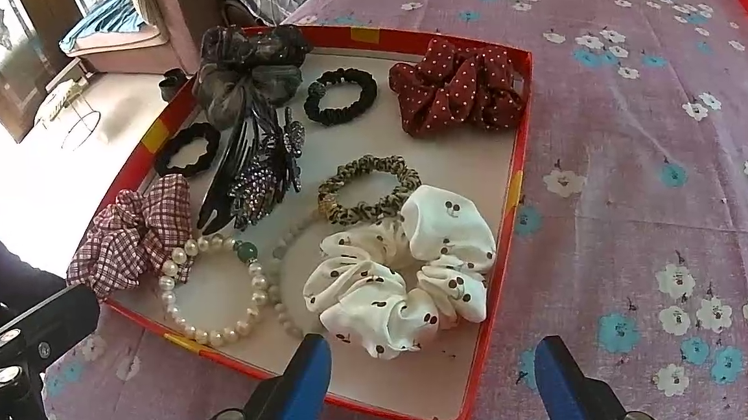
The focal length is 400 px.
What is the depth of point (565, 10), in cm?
36.9
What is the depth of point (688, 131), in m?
0.272
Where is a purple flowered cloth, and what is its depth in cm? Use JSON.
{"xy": [721, 259], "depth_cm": 21.2}
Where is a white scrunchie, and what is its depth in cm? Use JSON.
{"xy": [361, 300], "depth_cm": 16.6}
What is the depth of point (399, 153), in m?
0.253
